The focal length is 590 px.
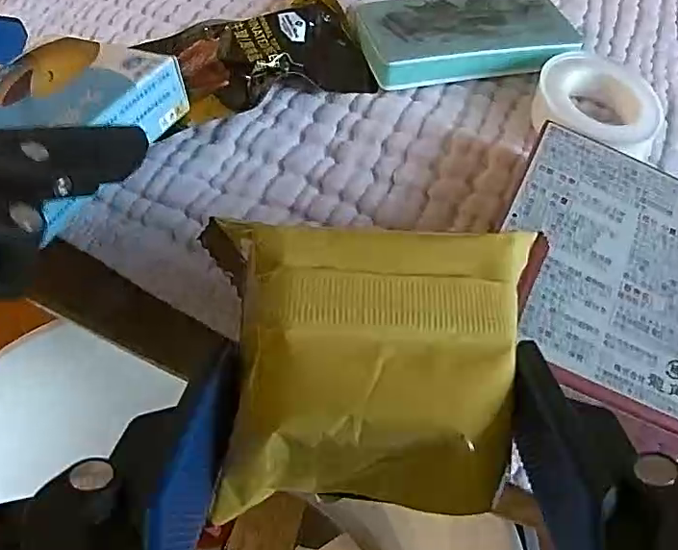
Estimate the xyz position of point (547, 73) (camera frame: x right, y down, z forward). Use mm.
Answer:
(70, -67, 182)

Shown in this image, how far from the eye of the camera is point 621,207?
147 mm

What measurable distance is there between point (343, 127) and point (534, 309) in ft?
0.292

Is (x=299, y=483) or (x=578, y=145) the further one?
(x=578, y=145)

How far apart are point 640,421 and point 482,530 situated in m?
0.107

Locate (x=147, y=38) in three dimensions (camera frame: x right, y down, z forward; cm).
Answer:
(-7.6, -9.0, 20.9)

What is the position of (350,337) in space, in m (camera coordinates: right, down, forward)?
(0.002, 0.011, 0.103)

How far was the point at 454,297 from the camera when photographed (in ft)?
0.347

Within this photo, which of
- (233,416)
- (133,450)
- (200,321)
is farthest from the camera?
(200,321)

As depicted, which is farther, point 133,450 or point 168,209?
point 168,209

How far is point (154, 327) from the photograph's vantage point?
0.154 meters

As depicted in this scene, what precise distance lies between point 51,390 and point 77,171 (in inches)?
5.68

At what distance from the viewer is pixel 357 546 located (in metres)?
0.315

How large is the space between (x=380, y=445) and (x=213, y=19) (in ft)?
0.580

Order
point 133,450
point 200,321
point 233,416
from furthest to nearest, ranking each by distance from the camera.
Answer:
point 200,321
point 233,416
point 133,450

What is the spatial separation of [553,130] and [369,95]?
0.064m

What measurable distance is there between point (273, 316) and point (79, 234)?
0.088 meters

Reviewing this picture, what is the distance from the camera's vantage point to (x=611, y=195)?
5.88 inches

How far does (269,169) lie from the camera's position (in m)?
0.175

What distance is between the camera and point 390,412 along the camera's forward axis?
0.099 metres

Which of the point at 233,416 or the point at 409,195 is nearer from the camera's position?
the point at 233,416

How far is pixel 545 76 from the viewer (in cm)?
18.1

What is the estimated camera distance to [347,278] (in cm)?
10.8
